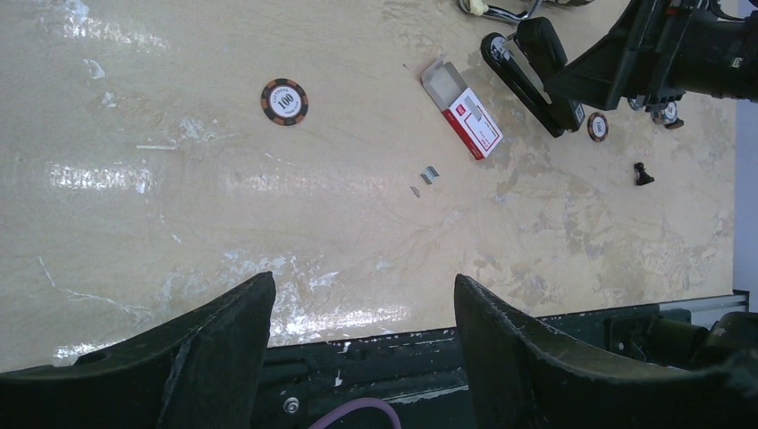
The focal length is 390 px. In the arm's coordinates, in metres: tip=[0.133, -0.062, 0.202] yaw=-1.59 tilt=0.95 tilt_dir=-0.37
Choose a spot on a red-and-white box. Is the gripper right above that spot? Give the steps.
Red-and-white box: at (453, 97)
Spot straight below the gripper: (273, 251)
Error right in the image ≈ 0.179 m
Error up in the image ≈ 0.156 m
Image right, in the arm's axes = (cos(yaw), sin(yaw)) = (cos(-1.59), sin(-1.59)) = (-0.019, -1.000)
Image up, in the arm's axes = (-sin(yaw), cos(yaw)) = (1.000, -0.019)
Move = error right × image right + error up × image up = 0.179 × (-0.019, -1.000) + 0.156 × (1.000, -0.019) = (0.153, -0.182) m
Goal = tip + move = (0.133, -0.062) + (0.153, -0.182) = (0.286, -0.244) m
Length of the move = √(0.153² + (-0.182)²) = 0.238 m
Lined up (within 0.02 m)? 0.238 ≥ 0.02, so no
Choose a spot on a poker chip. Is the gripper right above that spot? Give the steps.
Poker chip: at (282, 96)
Spot straight below the gripper: (273, 251)
Error right in the image ≈ 0.005 m
Error up in the image ≈ 0.132 m
Image right, in the arm's axes = (cos(yaw), sin(yaw)) = (cos(-1.59), sin(-1.59)) = (-0.019, -1.000)
Image up, in the arm's axes = (-sin(yaw), cos(yaw)) = (1.000, -0.019)
Move = error right × image right + error up × image up = 0.005 × (-0.019, -1.000) + 0.132 × (1.000, -0.019) = (0.132, -0.008) m
Goal = tip + move = (0.133, -0.062) + (0.132, -0.008) = (0.265, -0.070) m
Length of the move = √(0.132² + (-0.008)²) = 0.132 m
Lined up (within 0.02 m)? 0.132 ≥ 0.02, so no
